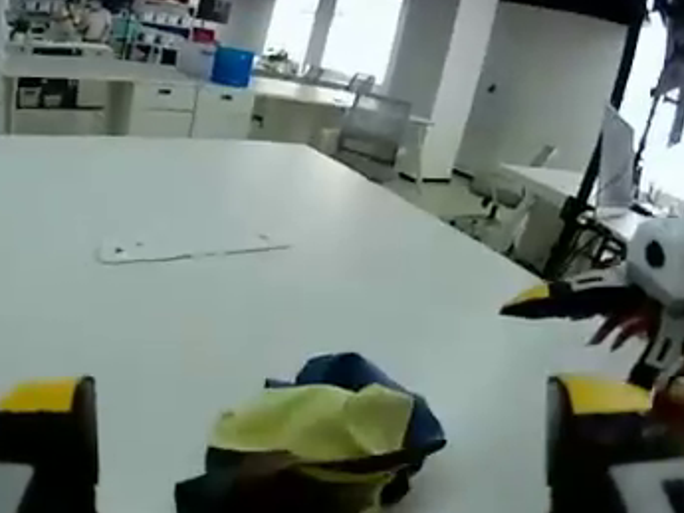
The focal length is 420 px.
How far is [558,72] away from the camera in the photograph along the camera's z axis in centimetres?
426.8

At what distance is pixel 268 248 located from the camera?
0.64 metres

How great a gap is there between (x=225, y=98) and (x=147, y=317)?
7.647 ft

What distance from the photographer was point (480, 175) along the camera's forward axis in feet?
16.24

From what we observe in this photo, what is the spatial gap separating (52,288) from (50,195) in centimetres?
28.0

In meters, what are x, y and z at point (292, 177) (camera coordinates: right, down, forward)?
(-0.121, -0.193, 1.005)

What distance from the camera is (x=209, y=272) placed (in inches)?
21.28

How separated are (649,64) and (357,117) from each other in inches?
140.06

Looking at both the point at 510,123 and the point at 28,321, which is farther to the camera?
the point at 510,123

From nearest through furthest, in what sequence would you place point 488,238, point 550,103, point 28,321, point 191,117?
point 28,321
point 191,117
point 488,238
point 550,103

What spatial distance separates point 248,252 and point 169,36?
6.26 metres

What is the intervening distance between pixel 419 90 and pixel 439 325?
4.35 meters

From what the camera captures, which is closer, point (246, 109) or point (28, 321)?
point (28, 321)

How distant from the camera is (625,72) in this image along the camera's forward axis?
782mm

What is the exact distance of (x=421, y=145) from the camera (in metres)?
4.16

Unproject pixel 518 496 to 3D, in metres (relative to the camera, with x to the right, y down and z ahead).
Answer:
(0.166, 0.229, 0.321)

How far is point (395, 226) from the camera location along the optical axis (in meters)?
0.87

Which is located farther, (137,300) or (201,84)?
(201,84)

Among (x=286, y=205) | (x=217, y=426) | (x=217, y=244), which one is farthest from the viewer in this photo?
(x=286, y=205)

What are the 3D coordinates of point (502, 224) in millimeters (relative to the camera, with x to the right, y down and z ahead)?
(1352, -241, 3339)

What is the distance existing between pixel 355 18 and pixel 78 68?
4721 millimetres

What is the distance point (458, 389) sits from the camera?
1.484 ft

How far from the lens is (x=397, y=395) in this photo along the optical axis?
0.971 feet
